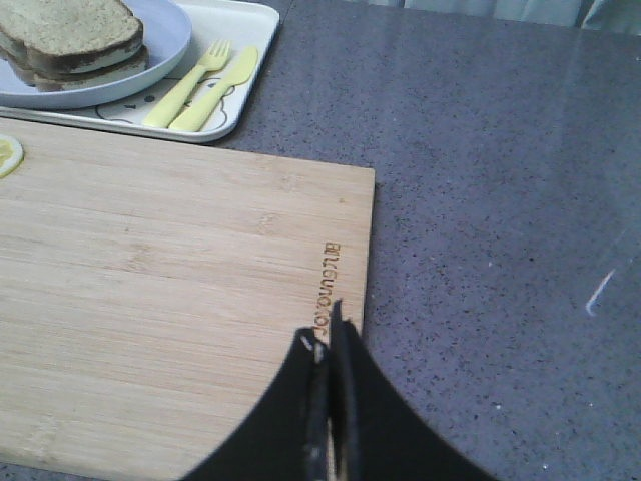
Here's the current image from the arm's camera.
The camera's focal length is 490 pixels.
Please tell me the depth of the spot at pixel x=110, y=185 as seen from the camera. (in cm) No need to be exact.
It's about 35cm away.

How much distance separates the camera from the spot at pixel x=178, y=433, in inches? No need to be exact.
Depth: 9in.

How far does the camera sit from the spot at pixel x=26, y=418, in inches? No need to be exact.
Looks like 9in.

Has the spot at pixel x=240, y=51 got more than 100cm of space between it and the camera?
No

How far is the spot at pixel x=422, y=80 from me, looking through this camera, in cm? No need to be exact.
About 52cm.

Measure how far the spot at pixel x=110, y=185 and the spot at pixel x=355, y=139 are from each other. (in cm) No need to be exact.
I'd say 21cm.

